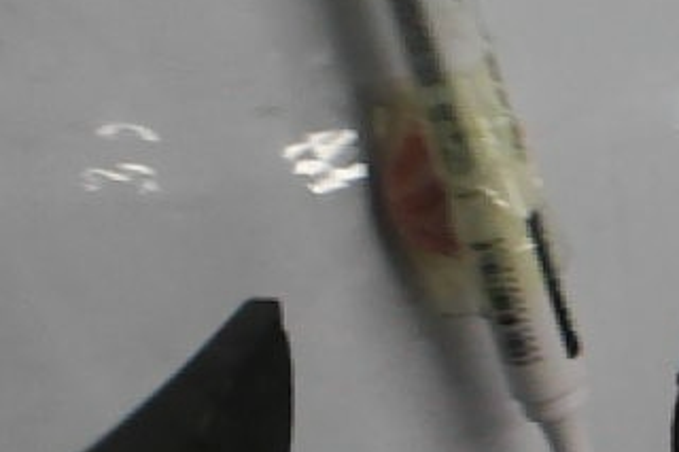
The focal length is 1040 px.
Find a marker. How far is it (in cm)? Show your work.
Location: (480, 162)
Edges: (434, 164), (521, 138)
Size in pixels = √((521 - 434)² + (164 - 138)²) = 91 px
True size ≈ 1.7 cm
Distance = focal length · true size / size in pixels = 1040 · 1.7 / 91 = 19.4 cm
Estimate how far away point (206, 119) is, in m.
0.187
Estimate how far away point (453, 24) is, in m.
0.185
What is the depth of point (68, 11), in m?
0.178
